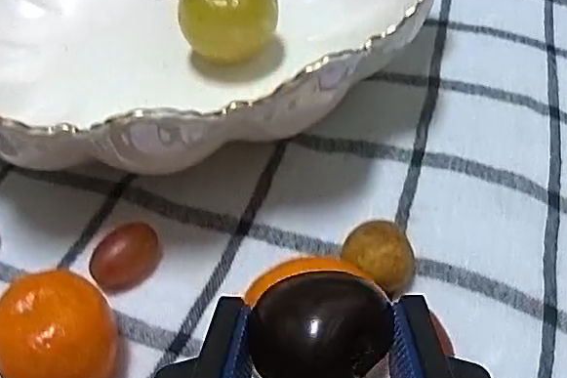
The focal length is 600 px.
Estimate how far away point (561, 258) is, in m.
0.214
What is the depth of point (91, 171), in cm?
25.6
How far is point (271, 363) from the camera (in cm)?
11.1
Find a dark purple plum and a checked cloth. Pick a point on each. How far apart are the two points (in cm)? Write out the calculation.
Dark purple plum: pixel (321, 342), depth ~ 10.7 cm
Checked cloth: pixel (556, 85), depth ~ 28.6 cm
Difference across the image ~ 13.7 cm
Depth difference = 28.6 - 10.7 = 17.9 cm
Straight-line distance = sqrt(difference across the image**2 + depth difference**2) = sqrt(13.7**2 + 17.9**2) = 22.5 cm
